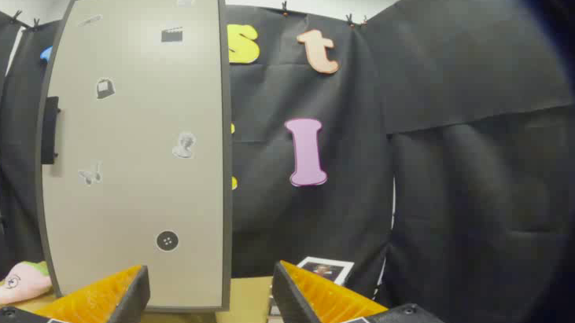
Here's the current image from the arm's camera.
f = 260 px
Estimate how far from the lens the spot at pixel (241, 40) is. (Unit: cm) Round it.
About 95 cm.
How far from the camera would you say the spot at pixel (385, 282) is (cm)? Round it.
About 91 cm.
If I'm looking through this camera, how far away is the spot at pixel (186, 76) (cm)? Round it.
About 41 cm.
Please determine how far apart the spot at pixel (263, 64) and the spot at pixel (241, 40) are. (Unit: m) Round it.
About 0.16 m.
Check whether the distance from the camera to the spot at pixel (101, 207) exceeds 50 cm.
No.
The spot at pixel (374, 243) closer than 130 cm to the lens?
Yes.
